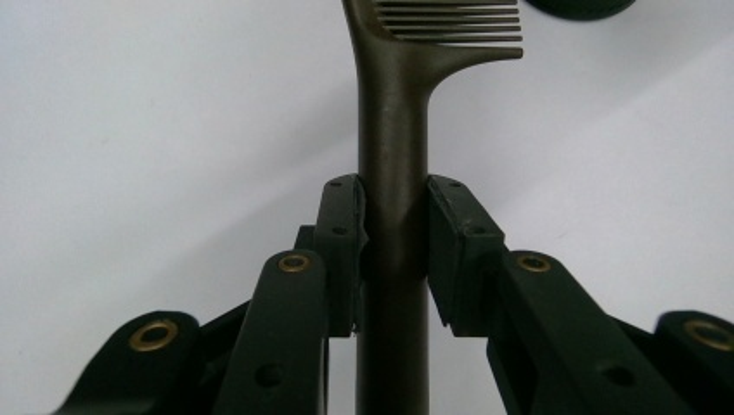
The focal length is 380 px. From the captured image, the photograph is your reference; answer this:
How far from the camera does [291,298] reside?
0.193 ft

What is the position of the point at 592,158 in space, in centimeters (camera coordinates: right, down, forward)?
(11.1, -2.4, 18.3)

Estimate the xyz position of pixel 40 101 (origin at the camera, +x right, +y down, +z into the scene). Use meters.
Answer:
(-0.163, -0.053, 0.187)

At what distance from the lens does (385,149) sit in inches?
3.37

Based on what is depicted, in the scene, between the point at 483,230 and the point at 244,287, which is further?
the point at 244,287

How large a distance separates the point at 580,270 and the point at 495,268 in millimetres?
122

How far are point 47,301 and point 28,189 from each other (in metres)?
0.055

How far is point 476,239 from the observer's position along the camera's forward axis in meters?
0.069

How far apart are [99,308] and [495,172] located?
0.621 feet

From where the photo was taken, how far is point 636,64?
0.645 feet

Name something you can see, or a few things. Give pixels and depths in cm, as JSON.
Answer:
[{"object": "dark plastic comb", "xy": [395, 173], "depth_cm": 8.5}]

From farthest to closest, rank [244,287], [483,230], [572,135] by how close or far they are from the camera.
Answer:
[572,135], [244,287], [483,230]

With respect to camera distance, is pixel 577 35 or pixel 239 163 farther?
pixel 577 35

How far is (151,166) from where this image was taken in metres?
0.179

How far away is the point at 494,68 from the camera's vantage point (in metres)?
0.195

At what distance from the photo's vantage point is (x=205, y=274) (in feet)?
0.546

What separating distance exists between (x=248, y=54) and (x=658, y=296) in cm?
22.9

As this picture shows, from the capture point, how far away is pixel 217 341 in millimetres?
65
